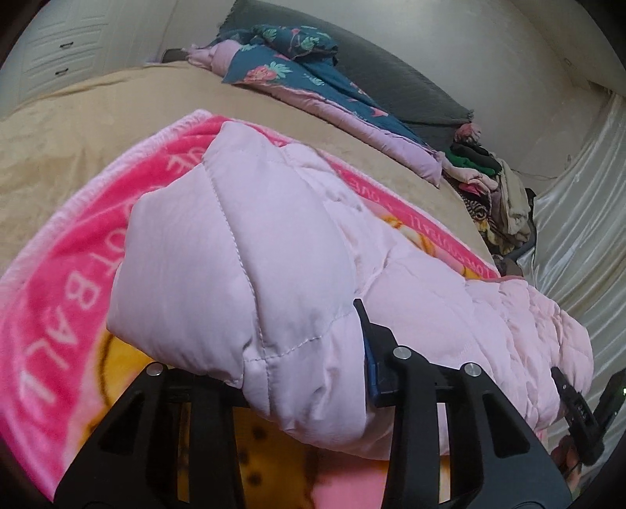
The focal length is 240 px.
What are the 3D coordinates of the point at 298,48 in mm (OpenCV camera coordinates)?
(-75, -1034, 923)

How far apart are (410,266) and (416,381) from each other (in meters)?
0.107

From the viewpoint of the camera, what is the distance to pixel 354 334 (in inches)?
3.21

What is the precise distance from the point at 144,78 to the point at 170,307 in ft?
3.575

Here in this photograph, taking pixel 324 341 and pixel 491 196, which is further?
pixel 491 196

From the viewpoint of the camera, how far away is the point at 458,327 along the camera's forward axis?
13.3 centimetres

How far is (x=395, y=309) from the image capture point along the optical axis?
130 mm

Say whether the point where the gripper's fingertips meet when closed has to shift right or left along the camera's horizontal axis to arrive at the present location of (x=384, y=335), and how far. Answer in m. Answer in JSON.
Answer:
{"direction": "right", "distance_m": 0.028}

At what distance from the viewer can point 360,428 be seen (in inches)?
2.75

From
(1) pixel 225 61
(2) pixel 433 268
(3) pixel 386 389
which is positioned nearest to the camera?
(3) pixel 386 389

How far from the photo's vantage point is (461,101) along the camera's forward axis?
1.520 meters

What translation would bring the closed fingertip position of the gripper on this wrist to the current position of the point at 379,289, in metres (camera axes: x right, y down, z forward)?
(0.039, -0.011, 0.007)

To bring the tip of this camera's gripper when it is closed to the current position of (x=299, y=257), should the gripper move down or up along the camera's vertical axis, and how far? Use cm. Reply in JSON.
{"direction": "up", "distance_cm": 3.2}

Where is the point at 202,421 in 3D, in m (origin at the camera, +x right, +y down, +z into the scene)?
(-0.030, 0.046, 0.047)

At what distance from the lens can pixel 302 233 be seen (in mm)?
83

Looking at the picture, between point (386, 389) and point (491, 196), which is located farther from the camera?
point (491, 196)

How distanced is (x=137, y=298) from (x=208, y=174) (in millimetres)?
52

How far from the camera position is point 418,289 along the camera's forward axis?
0.478 ft

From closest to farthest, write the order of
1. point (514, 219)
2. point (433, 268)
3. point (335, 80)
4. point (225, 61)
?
point (433, 268) → point (225, 61) → point (335, 80) → point (514, 219)

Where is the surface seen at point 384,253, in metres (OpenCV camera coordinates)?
(0.049, 0.003, 0.161)

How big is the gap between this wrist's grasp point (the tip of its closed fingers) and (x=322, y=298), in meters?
0.055

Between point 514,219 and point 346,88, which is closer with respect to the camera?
point 346,88

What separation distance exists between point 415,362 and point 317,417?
3.9 cm

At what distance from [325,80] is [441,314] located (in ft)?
4.224

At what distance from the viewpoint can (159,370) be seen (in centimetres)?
6.3

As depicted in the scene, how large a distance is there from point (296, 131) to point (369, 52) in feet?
4.400

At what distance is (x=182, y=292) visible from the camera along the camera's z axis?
0.065 meters
